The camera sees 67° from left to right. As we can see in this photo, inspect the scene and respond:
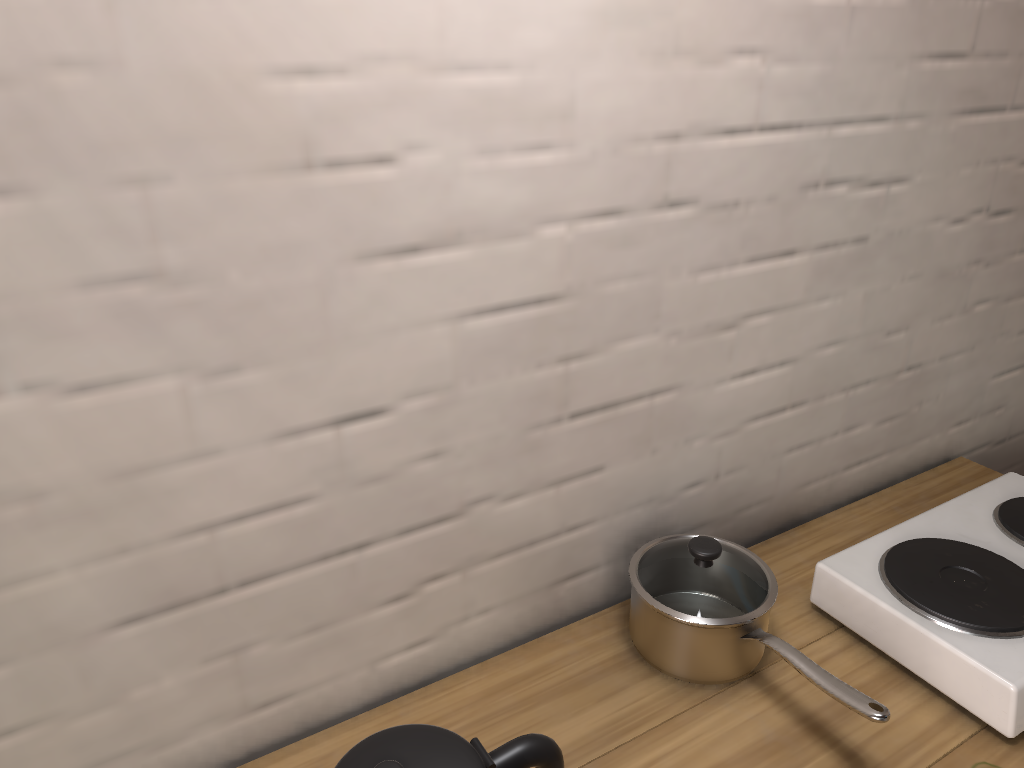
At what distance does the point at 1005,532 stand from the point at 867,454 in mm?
248

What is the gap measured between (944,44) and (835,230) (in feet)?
0.922

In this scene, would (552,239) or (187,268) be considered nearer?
(187,268)

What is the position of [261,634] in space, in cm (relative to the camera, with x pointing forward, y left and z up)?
(80.0, 25.8, -25.8)

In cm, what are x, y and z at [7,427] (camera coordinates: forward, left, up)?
(61.3, 39.9, -3.4)

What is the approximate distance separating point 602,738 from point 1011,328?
1.076 meters

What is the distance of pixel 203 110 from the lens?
60.7cm

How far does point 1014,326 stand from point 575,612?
3.211ft

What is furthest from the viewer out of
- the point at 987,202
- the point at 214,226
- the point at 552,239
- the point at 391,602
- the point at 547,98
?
the point at 987,202

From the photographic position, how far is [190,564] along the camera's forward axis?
2.405 ft

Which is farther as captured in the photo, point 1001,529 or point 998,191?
point 998,191

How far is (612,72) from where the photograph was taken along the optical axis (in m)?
0.785

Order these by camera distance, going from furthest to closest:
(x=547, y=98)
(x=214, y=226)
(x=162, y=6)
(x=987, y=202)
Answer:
(x=987, y=202) → (x=547, y=98) → (x=214, y=226) → (x=162, y=6)

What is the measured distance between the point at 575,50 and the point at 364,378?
1.248 ft

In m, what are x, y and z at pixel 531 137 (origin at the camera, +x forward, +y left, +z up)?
(0.763, -0.019, 0.243)

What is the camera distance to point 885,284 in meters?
1.148

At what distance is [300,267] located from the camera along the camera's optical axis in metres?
0.690

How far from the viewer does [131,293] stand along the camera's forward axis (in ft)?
2.054

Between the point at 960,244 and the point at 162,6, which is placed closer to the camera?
the point at 162,6

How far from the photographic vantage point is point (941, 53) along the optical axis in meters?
1.035

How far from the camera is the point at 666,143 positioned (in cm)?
85.1

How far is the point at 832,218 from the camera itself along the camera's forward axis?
1.036 m

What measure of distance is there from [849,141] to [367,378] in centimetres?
69.7
